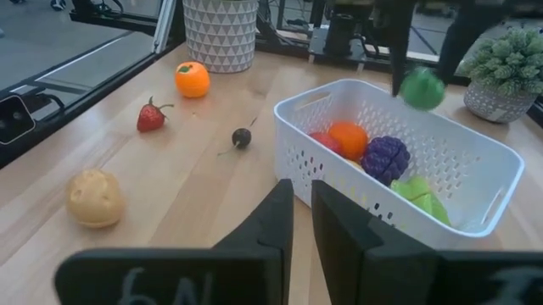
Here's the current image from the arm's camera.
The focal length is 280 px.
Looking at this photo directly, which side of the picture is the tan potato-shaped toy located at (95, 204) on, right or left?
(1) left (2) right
(1) left
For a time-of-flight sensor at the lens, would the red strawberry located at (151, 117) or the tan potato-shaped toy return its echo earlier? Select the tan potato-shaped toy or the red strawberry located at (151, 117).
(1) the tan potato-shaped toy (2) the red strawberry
(1) the tan potato-shaped toy
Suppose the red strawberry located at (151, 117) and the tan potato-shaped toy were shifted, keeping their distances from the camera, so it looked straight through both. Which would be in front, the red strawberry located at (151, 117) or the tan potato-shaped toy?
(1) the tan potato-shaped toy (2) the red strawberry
(1) the tan potato-shaped toy
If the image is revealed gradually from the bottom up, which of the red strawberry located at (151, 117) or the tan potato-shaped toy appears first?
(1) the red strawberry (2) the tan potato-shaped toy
(2) the tan potato-shaped toy
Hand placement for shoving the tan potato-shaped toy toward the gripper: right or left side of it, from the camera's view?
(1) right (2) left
(2) left
